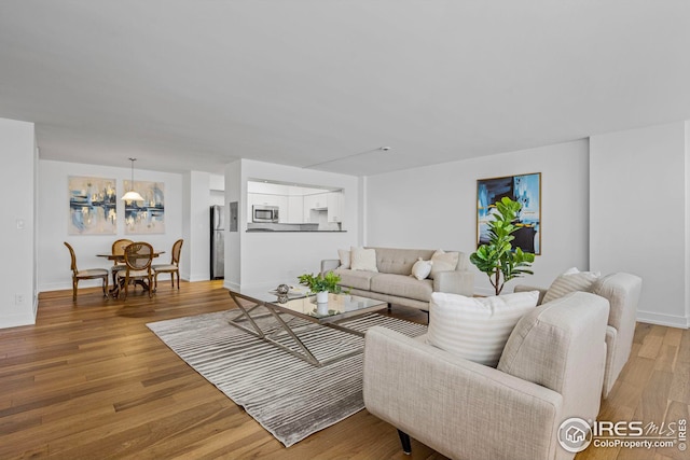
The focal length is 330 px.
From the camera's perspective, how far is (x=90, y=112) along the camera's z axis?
3.66 metres

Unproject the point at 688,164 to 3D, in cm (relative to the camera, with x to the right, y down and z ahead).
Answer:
(402, -77, 392)

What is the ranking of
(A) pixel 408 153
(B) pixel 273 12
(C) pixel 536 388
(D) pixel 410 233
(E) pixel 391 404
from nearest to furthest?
(C) pixel 536 388
(E) pixel 391 404
(B) pixel 273 12
(A) pixel 408 153
(D) pixel 410 233

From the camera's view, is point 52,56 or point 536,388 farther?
point 52,56

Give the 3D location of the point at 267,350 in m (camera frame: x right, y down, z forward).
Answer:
(-0.71, 1.11, 3.08)

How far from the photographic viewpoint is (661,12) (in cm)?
197

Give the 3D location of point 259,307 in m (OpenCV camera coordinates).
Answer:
(-1.19, 1.08, 4.64)

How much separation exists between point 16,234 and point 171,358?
8.95 ft

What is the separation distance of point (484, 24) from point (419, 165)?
4660 mm

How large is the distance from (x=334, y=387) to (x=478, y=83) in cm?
278

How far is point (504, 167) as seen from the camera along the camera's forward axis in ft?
18.4

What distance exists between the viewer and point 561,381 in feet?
3.85

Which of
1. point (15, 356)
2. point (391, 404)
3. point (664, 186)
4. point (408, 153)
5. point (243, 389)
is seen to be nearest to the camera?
point (391, 404)

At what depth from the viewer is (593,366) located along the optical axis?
1541 mm

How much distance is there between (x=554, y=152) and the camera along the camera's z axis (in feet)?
16.5

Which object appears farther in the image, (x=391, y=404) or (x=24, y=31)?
(x=24, y=31)

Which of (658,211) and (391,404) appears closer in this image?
(391,404)

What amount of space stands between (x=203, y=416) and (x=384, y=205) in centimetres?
609

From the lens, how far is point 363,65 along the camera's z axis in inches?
103

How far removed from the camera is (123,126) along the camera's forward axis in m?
4.14

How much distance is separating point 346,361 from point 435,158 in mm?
4366

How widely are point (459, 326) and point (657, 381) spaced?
2246 millimetres

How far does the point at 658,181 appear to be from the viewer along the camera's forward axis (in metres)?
4.07
